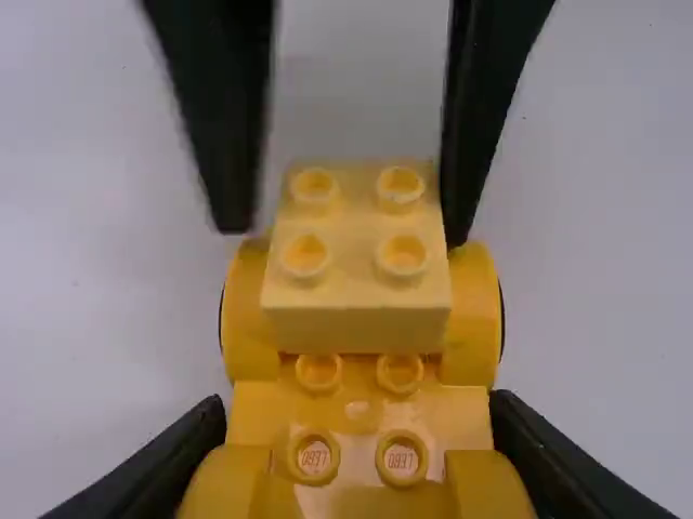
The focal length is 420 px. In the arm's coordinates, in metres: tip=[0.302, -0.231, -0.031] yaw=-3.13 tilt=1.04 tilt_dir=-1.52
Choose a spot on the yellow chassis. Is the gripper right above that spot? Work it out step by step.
Yellow chassis: at (357, 416)
Spot straight below the gripper: (357, 416)
Offset right in the image ≈ 0.001 m
Offset up in the image ≈ -0.003 m
Image right, in the arm's axes = (cos(yaw), sin(yaw)) = (cos(-3.13), sin(-3.13)) = (-1.000, -0.012)
Image up, in the arm's axes = (-sin(yaw), cos(yaw)) = (0.012, -1.000)
Move = offset right × image right + offset up × image up = 0.001 × (-1.000, -0.012) + (-0.003) × (0.012, -1.000) = (-0.001, 0.003) m
Goal = tip + move = (0.302, -0.231) + (-0.001, 0.003) = (0.301, -0.228) m
Distance to move = √((-0.001)² + 0.003²) = 0.003 m
Lined up (within 0.02 m)? 0.003 < 0.02, so yes
